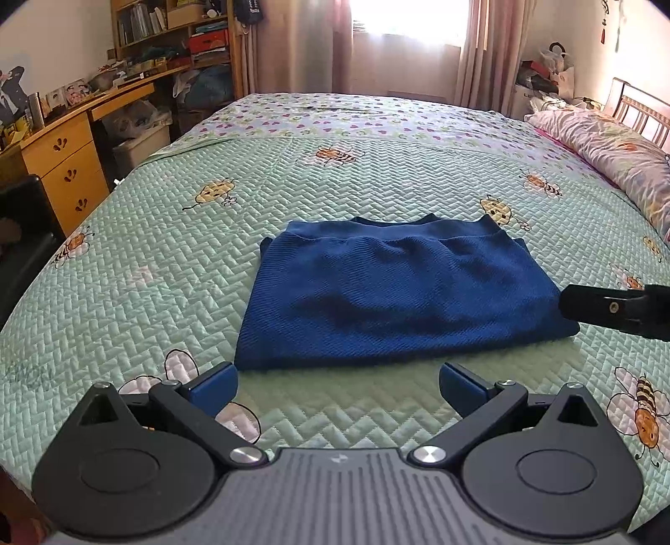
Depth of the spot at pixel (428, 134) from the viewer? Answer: 938mm
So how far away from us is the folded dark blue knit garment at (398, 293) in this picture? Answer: 383mm
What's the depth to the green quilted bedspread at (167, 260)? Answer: 447mm
